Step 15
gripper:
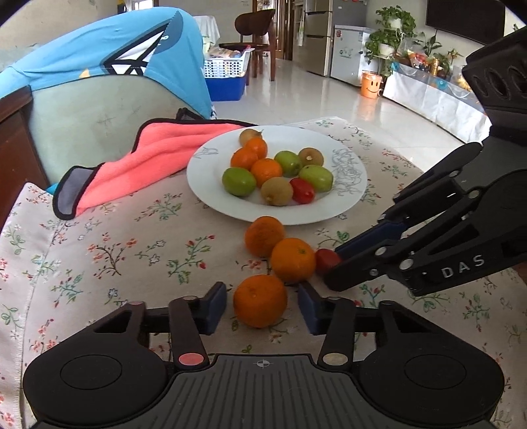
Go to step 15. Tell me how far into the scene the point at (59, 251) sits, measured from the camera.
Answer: About 19.4 cm.
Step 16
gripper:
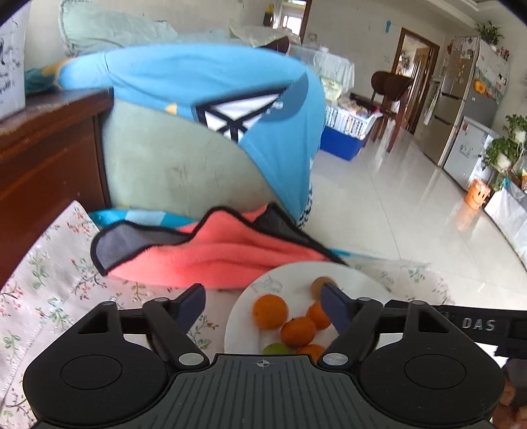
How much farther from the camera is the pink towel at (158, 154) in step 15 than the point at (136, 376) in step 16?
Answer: 22.8 cm.
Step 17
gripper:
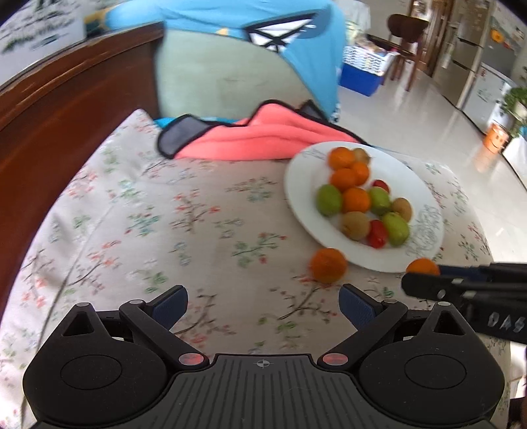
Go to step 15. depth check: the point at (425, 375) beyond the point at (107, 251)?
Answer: No.
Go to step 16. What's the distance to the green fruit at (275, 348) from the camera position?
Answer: About 18.4 cm.
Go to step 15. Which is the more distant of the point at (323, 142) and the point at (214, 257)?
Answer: The point at (323, 142).
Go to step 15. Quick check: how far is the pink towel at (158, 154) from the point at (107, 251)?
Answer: About 14.1 cm.
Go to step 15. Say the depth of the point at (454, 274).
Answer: About 8.1 cm.
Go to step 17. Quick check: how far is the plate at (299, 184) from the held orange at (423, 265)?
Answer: About 15.7 cm.
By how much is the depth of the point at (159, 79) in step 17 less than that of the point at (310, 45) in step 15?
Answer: 225.1 cm.
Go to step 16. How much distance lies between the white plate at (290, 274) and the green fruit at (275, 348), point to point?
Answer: About 9.7 cm.
